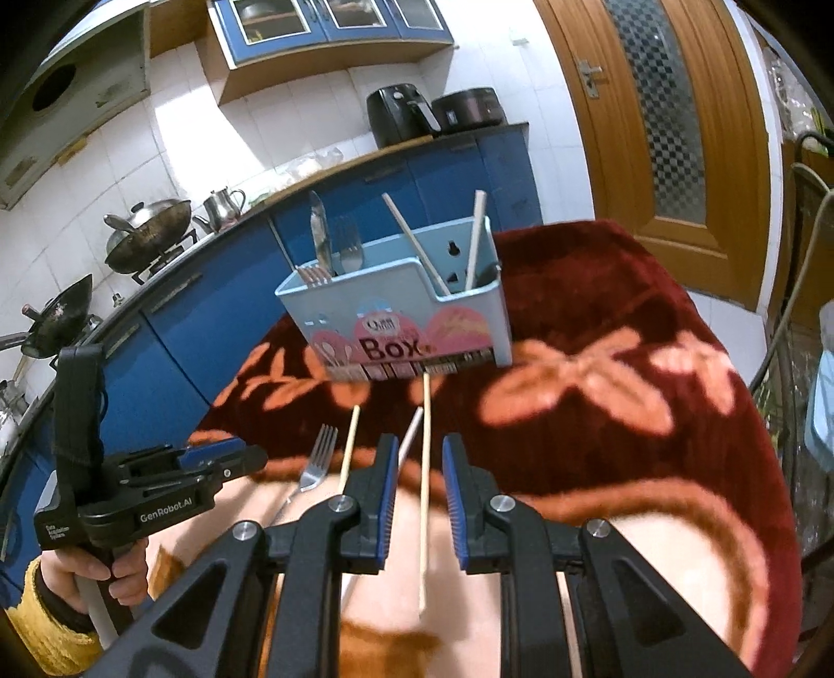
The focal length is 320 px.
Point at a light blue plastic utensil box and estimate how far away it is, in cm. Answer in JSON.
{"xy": [383, 321], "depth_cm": 24.8}
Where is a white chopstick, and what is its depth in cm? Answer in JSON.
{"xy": [397, 217], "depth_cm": 24.8}
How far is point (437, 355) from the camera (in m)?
0.266
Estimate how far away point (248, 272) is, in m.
0.670
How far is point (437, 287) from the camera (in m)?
0.275
